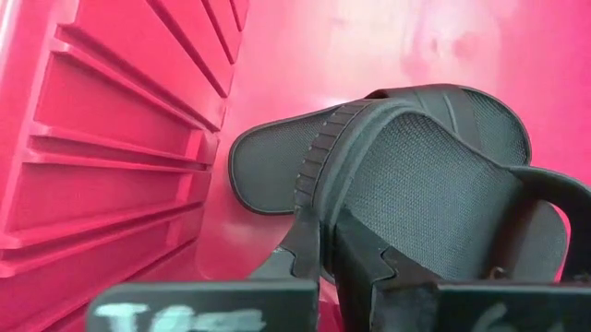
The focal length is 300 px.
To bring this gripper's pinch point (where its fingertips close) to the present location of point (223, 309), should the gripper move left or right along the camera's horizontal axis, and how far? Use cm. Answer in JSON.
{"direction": "left", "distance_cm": 1.9}

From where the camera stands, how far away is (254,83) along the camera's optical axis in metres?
0.278

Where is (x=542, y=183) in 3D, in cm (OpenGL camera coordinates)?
(14.9, -0.9, -18.0)

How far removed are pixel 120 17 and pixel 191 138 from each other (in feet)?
0.371

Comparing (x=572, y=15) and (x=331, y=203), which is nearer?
(x=331, y=203)

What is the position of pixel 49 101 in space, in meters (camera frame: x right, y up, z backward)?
(-0.074, 0.020, -0.089)

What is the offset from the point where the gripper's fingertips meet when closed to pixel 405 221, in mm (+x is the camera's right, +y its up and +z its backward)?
(40, -6, -30)

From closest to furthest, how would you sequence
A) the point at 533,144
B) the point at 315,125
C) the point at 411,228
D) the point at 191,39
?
the point at 411,228, the point at 191,39, the point at 315,125, the point at 533,144

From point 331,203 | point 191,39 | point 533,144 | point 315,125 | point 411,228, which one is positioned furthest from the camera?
point 533,144

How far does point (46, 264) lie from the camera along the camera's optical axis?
101 millimetres

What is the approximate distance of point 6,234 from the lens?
0.084m

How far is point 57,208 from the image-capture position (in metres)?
0.102

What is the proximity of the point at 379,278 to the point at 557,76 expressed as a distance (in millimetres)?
369

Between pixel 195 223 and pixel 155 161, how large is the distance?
10.2 cm

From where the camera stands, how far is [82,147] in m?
0.106

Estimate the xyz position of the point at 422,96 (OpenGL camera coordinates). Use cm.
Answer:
(10.2, 5.8, -24.4)

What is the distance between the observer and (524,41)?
0.304m

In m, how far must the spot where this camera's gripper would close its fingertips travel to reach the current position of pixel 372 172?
0.031

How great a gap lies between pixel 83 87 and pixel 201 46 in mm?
99

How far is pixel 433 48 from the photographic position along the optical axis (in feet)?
0.969

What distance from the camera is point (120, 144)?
12.4 centimetres

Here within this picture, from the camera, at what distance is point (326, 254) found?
3.65 inches

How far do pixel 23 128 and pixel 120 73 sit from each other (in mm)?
44

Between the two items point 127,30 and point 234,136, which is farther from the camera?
point 234,136

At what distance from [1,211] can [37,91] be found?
0.114 ft

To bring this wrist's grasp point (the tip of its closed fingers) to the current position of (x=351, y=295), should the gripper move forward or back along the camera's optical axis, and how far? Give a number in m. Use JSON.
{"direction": "back", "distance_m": 0.034}
